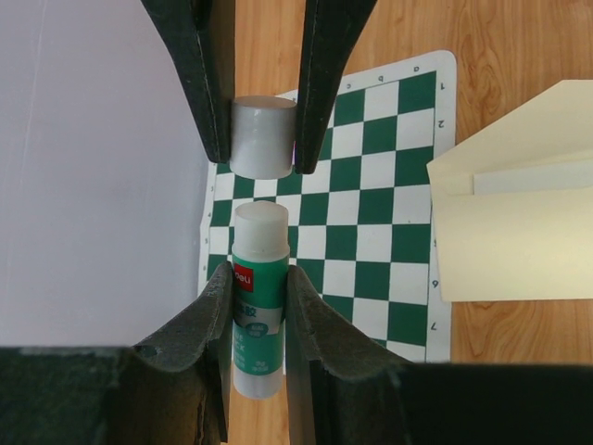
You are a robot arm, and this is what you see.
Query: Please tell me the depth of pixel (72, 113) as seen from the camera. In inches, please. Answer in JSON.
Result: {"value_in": 16.8}
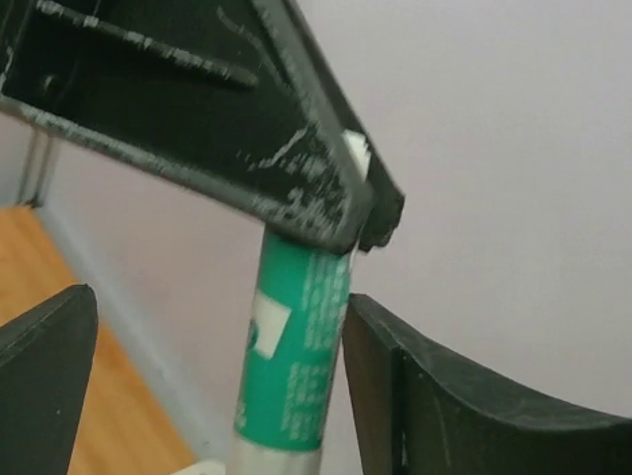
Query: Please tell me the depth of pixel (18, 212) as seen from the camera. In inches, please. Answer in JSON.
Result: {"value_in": 28.5}
